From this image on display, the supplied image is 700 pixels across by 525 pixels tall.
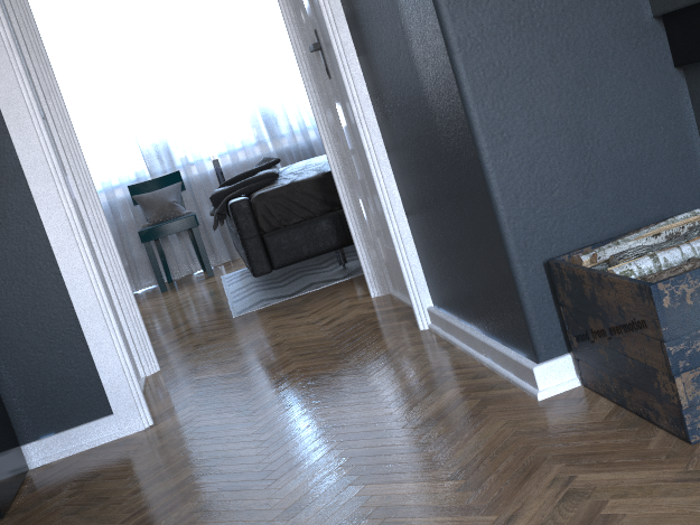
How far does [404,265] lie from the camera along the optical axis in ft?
11.4

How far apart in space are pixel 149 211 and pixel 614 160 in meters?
5.54

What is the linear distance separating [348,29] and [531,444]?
1751 millimetres

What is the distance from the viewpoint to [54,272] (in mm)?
3313

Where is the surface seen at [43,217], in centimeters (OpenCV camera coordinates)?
(-98, -14, 326)

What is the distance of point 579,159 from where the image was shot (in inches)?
93.4

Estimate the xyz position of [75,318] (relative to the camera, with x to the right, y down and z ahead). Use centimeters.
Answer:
(-90, 18, 334)

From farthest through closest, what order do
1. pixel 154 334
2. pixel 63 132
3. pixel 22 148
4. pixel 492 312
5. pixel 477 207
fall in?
pixel 154 334, pixel 63 132, pixel 22 148, pixel 492 312, pixel 477 207

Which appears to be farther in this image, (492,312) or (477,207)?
(492,312)

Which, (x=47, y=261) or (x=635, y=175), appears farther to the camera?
(x=47, y=261)

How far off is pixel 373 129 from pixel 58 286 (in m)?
1.16

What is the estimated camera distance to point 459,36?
2300 millimetres

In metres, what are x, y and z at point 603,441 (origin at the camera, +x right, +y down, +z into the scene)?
(0.52, 0.37, 2.01)

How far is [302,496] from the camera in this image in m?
2.26

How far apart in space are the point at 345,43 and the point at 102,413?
1.48m

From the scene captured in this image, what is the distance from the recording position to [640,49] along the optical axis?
237cm

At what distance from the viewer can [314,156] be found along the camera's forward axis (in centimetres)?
788

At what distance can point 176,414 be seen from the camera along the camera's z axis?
3.43 m

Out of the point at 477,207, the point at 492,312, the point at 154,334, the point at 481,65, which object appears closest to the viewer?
the point at 481,65

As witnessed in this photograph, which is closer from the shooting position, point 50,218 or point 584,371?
point 584,371

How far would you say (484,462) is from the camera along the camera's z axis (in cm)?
210

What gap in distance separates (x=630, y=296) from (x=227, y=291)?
4.45m

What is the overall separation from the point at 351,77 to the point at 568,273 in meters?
1.42
